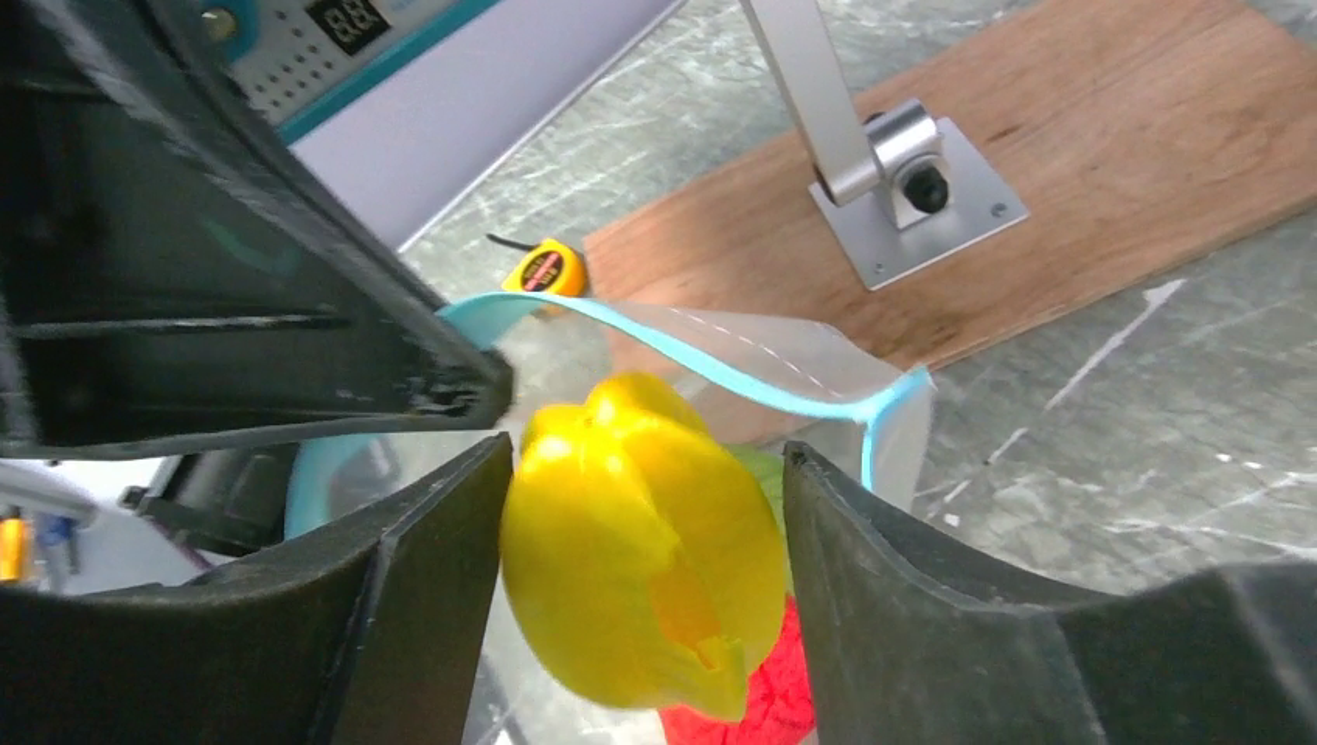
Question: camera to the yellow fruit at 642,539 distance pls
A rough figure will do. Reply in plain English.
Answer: The estimated depth of the yellow fruit at 642,539 from the camera is 12 centimeters.

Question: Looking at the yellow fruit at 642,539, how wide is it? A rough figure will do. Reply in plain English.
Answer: From the image, the width of the yellow fruit at 642,539 is estimated at 6 centimeters.

